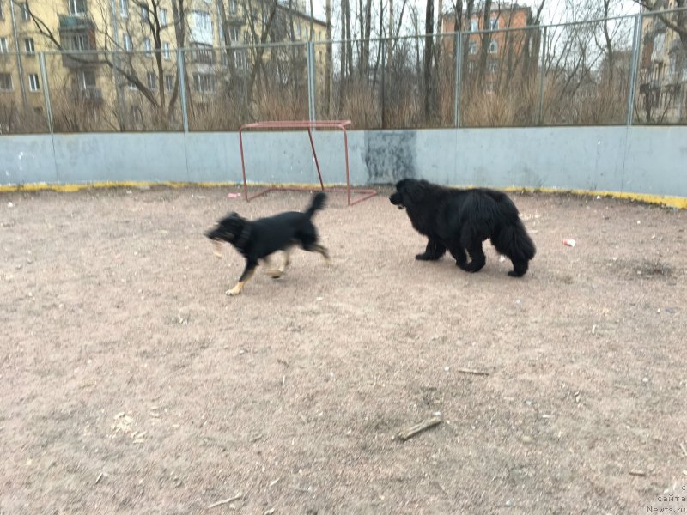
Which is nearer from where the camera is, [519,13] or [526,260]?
[526,260]

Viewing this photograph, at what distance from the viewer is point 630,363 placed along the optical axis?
12.1 feet

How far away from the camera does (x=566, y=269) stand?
584 cm

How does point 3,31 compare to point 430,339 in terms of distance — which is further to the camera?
point 3,31

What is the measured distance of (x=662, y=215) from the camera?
838 centimetres

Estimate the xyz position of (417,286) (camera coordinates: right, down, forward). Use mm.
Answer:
(787, 305, 5441)

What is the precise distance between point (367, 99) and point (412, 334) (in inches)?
353

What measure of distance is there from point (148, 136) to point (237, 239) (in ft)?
29.2

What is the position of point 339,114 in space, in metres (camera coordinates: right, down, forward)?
(-0.09, -3.42, 12.27)

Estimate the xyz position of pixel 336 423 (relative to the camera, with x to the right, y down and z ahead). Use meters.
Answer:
(-0.04, 1.00, 3.09)

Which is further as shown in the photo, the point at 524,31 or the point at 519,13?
the point at 519,13

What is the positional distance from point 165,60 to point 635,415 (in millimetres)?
13074

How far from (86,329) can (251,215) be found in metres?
5.04

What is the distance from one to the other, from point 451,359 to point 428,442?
1028mm

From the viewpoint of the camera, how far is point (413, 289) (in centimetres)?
534

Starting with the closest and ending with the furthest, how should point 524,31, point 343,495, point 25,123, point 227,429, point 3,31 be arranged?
1. point 343,495
2. point 227,429
3. point 524,31
4. point 25,123
5. point 3,31

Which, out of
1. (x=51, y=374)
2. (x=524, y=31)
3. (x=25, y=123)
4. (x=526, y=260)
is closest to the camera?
(x=51, y=374)

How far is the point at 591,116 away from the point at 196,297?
884 centimetres

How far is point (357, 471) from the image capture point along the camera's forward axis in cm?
268

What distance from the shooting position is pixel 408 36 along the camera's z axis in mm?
11453

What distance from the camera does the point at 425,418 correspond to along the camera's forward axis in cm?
311

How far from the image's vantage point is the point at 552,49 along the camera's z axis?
1066cm

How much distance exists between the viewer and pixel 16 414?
324 cm
